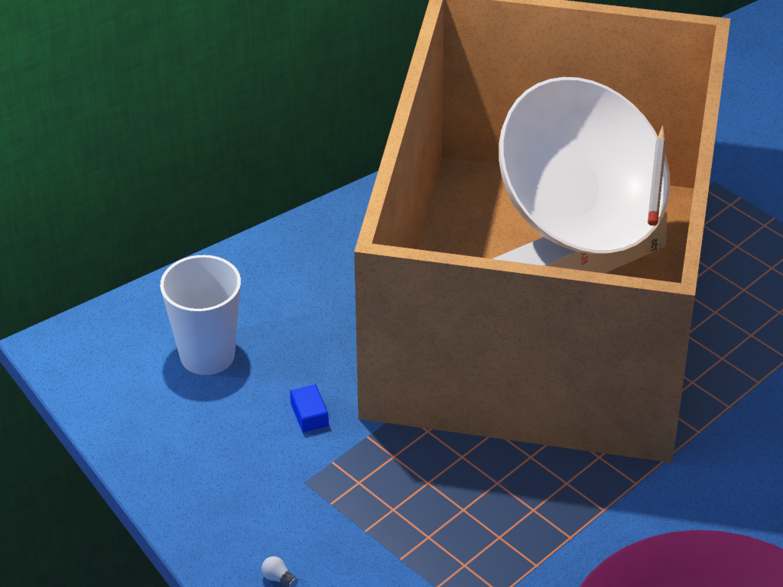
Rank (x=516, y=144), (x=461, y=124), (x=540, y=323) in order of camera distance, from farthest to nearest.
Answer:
(x=461, y=124) > (x=516, y=144) > (x=540, y=323)

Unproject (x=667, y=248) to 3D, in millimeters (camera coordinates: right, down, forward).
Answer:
(285, -47, 2180)

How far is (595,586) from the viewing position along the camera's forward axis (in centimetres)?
184.6

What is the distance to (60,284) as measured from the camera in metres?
2.293

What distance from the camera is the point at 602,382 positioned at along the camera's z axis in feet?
6.293

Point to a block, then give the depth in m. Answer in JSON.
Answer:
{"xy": [309, 408], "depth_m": 1.999}

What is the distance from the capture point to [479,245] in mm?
2184

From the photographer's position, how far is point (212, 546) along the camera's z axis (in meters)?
1.908

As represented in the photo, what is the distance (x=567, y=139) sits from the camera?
2.085 meters

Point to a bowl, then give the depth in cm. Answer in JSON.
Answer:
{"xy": [581, 165], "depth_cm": 208.2}

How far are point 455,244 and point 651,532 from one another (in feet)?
1.366

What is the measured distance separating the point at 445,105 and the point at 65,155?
0.401 metres

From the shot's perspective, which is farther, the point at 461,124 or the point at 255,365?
the point at 461,124

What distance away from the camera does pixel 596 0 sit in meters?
2.531

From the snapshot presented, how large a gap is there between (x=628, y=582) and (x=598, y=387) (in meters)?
0.182

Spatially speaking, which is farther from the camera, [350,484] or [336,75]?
[336,75]

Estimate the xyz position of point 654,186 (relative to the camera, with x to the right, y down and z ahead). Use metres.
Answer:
(0.254, -0.103, 2.032)

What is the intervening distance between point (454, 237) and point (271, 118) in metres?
0.275

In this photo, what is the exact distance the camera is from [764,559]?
1.870 meters
